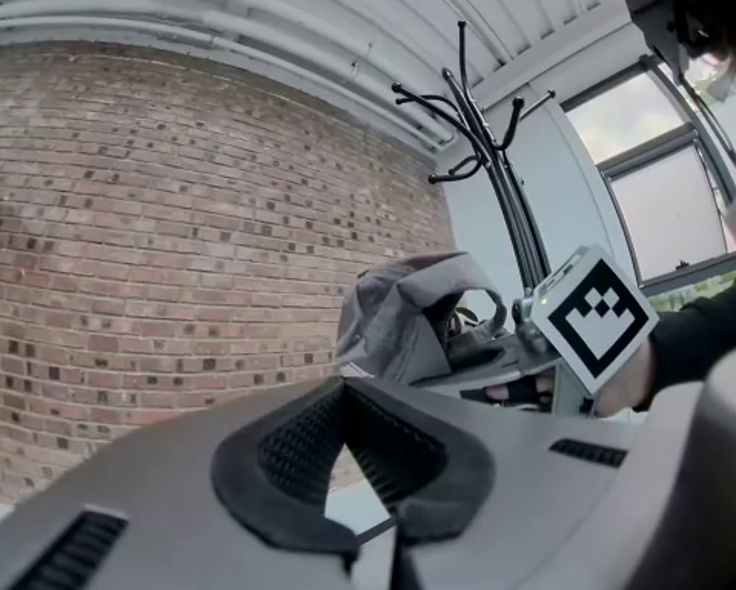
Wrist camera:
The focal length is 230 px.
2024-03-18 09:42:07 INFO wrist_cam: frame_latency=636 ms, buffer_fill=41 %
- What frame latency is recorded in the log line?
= The recorded frame latency is 636 ms.
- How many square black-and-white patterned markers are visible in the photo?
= One marker
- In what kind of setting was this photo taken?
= An indoor room
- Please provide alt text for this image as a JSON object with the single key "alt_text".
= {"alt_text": "Wide-angle view past a gripper towards a brick wall, a grey fabric item, a black coat stand and a window."}
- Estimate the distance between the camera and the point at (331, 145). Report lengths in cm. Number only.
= 117.8
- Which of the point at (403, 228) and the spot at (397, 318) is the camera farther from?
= point at (403, 228)
